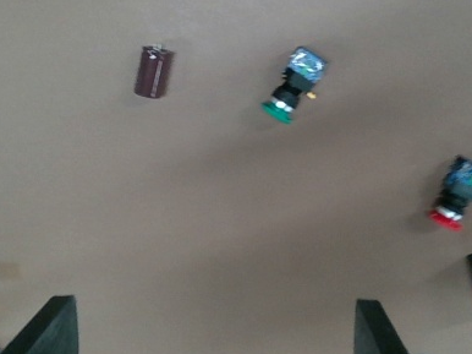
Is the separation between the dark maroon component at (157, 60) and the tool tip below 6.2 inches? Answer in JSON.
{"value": false}
